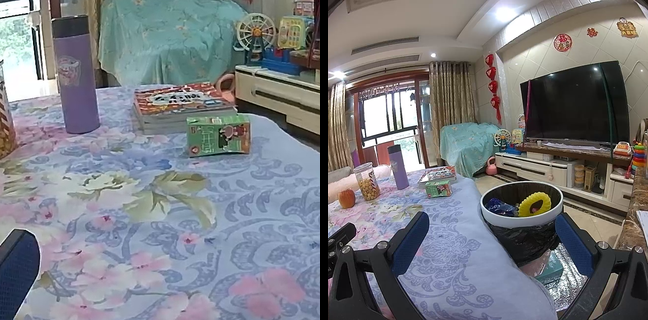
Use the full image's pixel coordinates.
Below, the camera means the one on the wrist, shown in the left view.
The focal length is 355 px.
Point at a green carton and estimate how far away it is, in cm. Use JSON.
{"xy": [217, 134], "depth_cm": 45.8}
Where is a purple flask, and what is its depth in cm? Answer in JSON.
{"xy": [75, 75], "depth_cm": 52.2}
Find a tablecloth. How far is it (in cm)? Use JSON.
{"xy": [122, 231], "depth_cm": 32.2}
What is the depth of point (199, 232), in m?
0.32
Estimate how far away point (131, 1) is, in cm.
229.2
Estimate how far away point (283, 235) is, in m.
0.30
